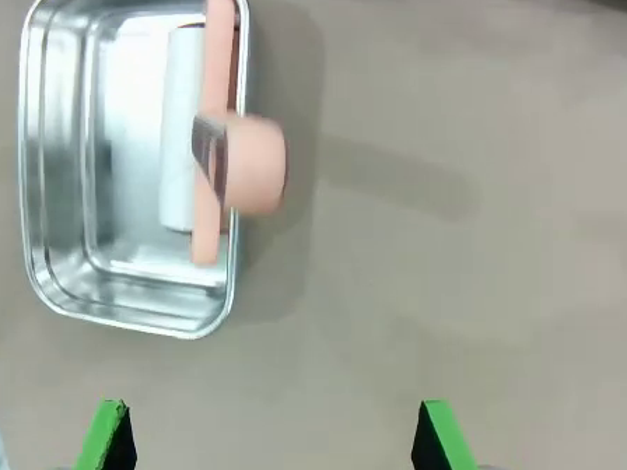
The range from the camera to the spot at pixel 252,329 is 12.1in.
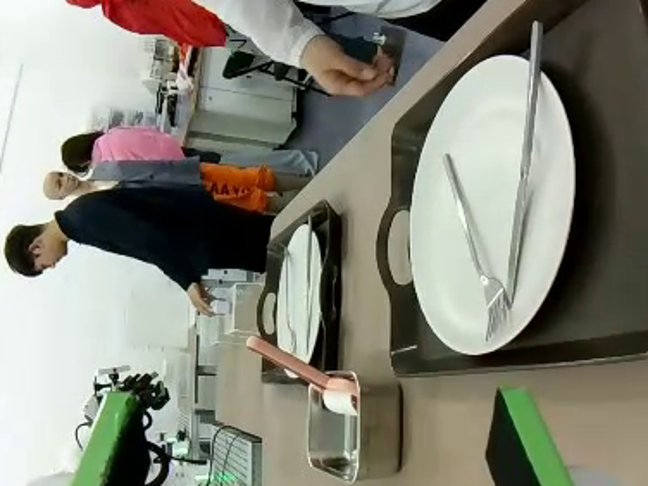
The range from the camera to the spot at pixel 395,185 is 28.6in.
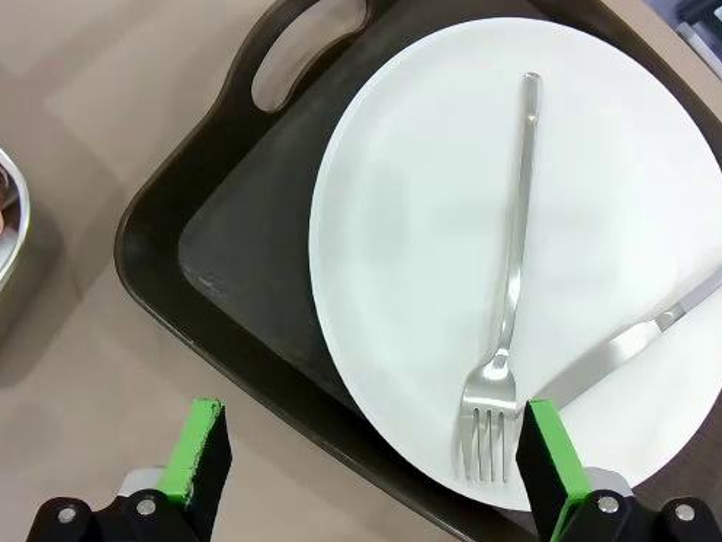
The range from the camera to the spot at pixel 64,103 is 9.2in.
